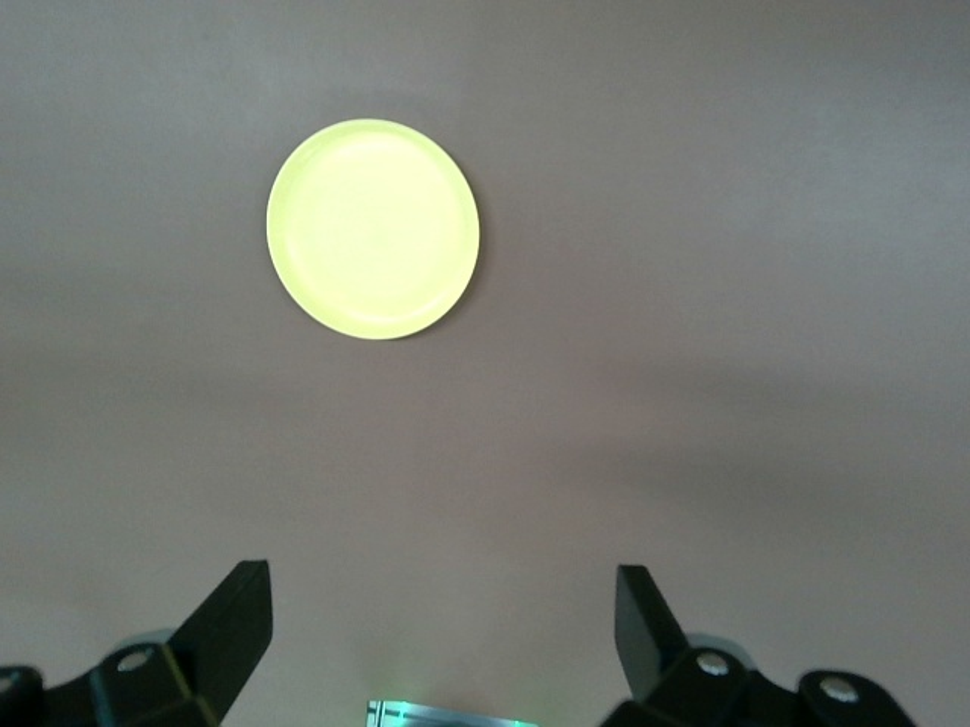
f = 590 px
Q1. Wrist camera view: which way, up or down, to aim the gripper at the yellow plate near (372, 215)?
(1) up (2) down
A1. 1

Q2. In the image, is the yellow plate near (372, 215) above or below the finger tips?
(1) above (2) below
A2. 1

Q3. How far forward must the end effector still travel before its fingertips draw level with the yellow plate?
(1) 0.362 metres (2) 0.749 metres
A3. 1

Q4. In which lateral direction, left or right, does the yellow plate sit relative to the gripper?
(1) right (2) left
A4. 2

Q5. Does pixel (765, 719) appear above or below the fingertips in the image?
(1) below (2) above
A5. 1

